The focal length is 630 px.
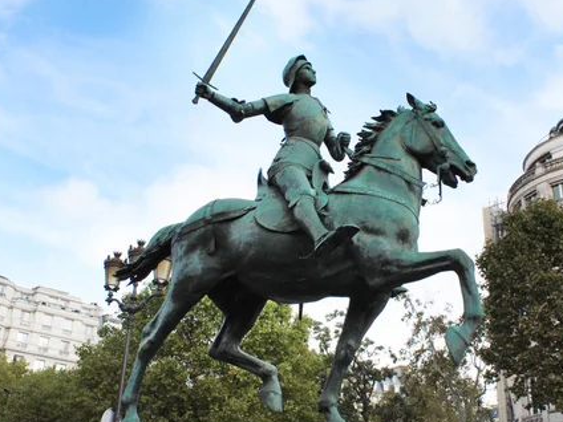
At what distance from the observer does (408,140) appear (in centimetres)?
604

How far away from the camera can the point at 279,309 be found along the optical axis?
95.6ft

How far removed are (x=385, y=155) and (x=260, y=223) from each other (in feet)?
4.41

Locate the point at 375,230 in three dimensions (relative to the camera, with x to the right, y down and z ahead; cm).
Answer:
(79, 16, 535)

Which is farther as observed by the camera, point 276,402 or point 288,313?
point 288,313

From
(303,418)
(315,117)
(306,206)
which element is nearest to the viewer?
(306,206)

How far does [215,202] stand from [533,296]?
22.2 m

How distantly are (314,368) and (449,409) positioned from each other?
8.22 m

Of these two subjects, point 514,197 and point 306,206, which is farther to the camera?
point 514,197

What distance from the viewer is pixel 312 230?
5207mm

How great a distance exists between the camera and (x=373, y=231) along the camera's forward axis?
5349mm

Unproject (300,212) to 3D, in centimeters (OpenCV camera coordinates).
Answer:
(16, 2, 538)

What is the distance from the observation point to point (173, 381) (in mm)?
26674

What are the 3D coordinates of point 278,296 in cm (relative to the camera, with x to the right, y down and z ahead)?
(-3, 82, 608)

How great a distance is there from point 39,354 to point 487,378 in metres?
58.2

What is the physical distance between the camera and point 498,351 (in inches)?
1017

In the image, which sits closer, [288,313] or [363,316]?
[363,316]

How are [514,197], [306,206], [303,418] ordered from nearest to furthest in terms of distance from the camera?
[306,206] < [303,418] < [514,197]

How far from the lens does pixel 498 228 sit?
45.5 meters

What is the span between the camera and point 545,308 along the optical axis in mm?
24654

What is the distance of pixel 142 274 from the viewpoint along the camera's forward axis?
6729mm

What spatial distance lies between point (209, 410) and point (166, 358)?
286 cm

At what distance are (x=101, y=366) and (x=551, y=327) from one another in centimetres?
2001
